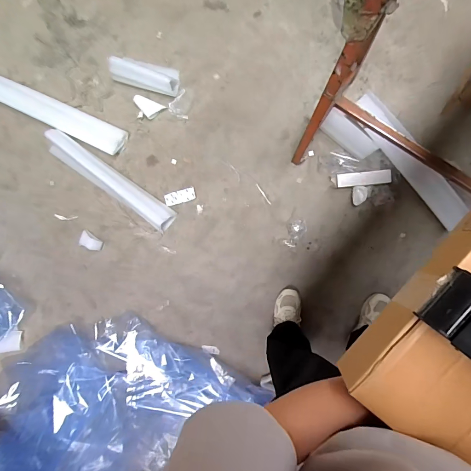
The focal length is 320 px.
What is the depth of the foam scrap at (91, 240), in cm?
128.7
